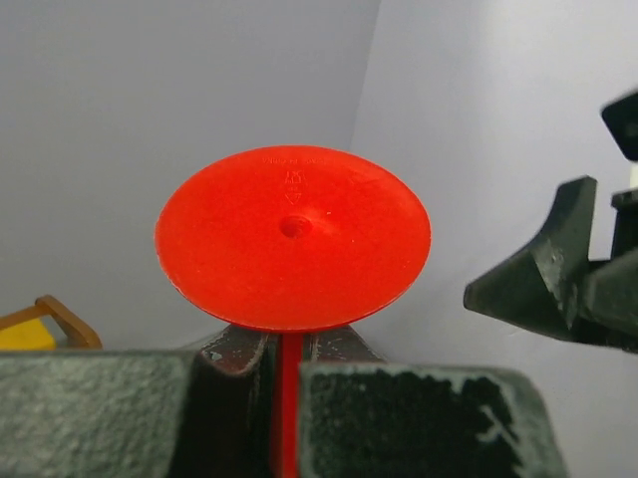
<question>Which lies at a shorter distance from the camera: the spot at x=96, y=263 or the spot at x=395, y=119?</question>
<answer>the spot at x=96, y=263</answer>
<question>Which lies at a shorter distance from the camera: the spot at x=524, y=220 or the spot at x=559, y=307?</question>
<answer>the spot at x=559, y=307</answer>
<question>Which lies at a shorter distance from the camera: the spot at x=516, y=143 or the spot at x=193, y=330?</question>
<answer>the spot at x=516, y=143</answer>
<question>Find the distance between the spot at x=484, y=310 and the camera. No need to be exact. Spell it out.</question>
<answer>twenty centimetres</answer>
